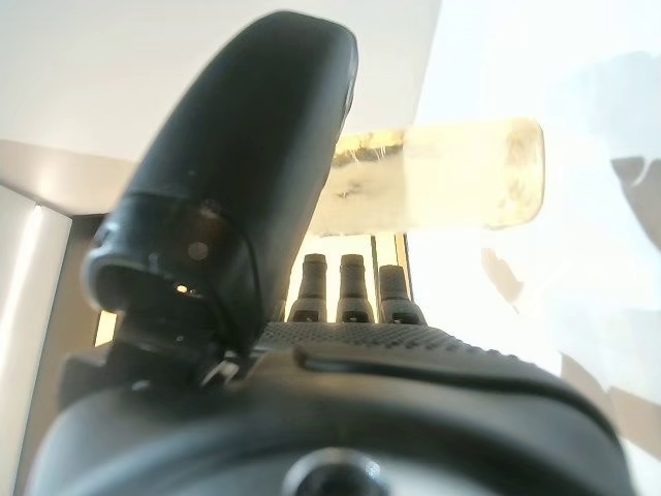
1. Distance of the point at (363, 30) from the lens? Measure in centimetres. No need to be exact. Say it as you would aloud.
Thirty-two centimetres
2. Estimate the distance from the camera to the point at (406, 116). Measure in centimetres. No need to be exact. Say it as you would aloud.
Forty-three centimetres
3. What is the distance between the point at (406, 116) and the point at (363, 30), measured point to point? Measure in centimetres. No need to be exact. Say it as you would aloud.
Fourteen centimetres
